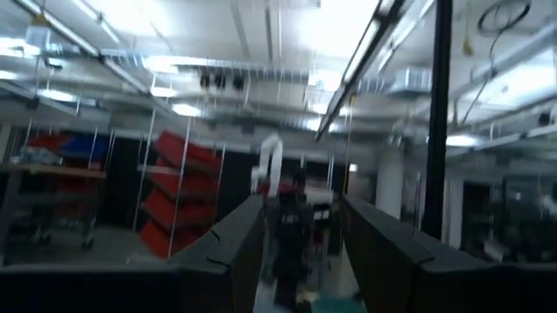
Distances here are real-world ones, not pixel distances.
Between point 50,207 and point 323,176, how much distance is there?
3.930 metres

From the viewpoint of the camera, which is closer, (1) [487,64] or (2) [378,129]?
(1) [487,64]

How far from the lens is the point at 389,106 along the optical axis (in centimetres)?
441.0

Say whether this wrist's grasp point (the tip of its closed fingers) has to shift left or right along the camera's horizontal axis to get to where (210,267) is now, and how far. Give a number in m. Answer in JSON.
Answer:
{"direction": "left", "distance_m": 0.024}

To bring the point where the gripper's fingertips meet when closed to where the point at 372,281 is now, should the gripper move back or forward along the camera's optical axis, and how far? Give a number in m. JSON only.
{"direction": "back", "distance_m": 0.029}

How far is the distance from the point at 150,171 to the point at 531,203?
5260mm

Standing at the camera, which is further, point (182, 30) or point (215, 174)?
point (215, 174)

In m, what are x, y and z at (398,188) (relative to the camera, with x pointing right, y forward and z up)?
(2.074, 4.948, -0.509)

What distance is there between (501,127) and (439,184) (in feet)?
14.322

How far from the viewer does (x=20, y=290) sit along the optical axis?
0.035m

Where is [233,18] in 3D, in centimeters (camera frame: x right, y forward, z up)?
(-49.7, 298.5, 150.0)

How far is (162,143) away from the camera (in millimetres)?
3202

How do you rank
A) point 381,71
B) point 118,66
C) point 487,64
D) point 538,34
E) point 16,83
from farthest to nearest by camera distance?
point 16,83
point 118,66
point 381,71
point 487,64
point 538,34

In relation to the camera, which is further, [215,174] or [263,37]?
[215,174]

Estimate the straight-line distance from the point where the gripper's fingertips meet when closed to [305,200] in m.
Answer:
0.539

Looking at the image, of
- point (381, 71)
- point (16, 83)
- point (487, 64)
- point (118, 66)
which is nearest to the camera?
point (487, 64)

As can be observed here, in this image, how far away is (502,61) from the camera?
9.104ft

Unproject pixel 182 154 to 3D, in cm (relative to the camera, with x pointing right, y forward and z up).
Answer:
(-108.7, 312.2, 5.6)

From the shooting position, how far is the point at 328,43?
3206 millimetres

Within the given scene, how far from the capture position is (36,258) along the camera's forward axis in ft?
10.104

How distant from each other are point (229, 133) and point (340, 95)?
2117 mm

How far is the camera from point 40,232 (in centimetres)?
377.4

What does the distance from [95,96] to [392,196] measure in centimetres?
546.1

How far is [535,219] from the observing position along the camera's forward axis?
4027 mm

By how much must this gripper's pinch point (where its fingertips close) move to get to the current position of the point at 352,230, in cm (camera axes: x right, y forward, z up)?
(1.4, -1.6, -0.5)

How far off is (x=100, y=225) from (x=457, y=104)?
5.752 meters

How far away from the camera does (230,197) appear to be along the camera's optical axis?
15.599ft
